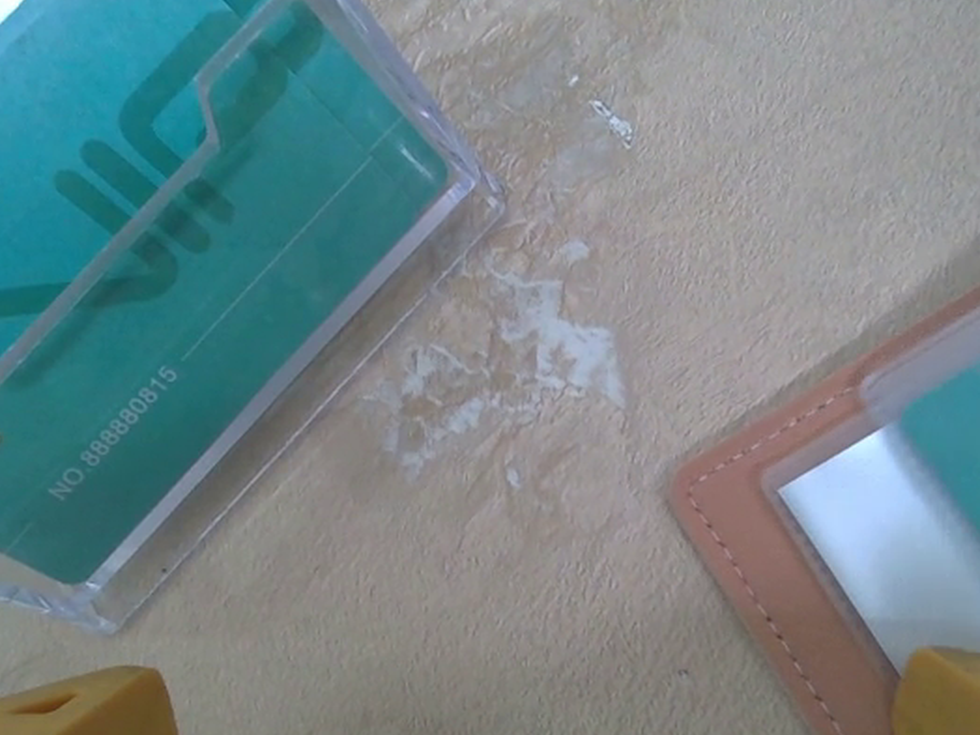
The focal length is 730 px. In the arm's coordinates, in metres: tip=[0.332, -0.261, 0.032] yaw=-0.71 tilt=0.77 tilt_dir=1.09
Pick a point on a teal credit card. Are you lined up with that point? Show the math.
Teal credit card: pixel (64, 115)
Where the gripper would land if lowered straight down: (548, 683)
Offset right in the picture ≈ -0.060 m
Offset up in the picture ≈ 0.075 m
Picture right, in the arm's axes = (cos(yaw), sin(yaw)) = (cos(-0.71), sin(-0.71)) = (0.758, -0.652)
Picture up, in the arm's axes = (-sin(yaw), cos(yaw)) = (0.652, 0.758)
Move = offset right × picture right + offset up × picture up = -0.060 × (0.758, -0.652) + 0.075 × (0.652, 0.758) = (0.003, 0.096) m
New position = tip + move = (0.332, -0.261) + (0.003, 0.096) = (0.335, -0.165) m
Distance to move = √(0.003² + 0.096²) = 0.096 m
Lined up (within 0.02 m)? 0.096 ≥ 0.02, so no
